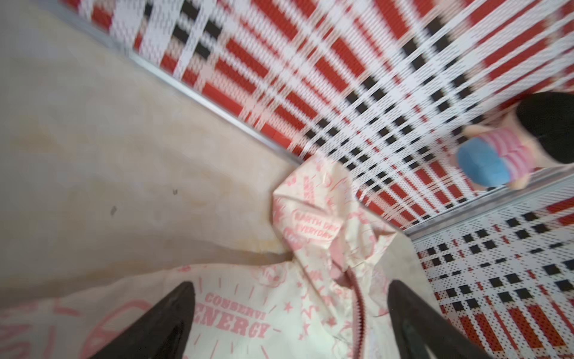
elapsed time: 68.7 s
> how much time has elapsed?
68.7 seconds
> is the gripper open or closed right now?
it's open, with a wide gap between the two dark fingertips.
> How far is the point at pixel column 360, row 310 laterally from where the fingertips are? Answer in a sentence.
To line the gripper up with the point at pixel column 360, row 310, it needs to move 90 mm right.
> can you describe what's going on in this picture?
a pale cloth with pinkish markings lies bunched up on a tan surface, with two dark gripper fingertips in front of it. behind it are white lattice panels with red and black showing through the holes. a blurry dark, pink and blue object is off to the right.
> what's the forward distance to the point at pixel column 360, row 310 from the fingertips along the approach axis
Answer in a sentence.
Along the gripper's pointing direction, the point at pixel column 360, row 310 lies ahead of the fingertips by 95 mm.
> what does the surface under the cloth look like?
plain, tan or beige
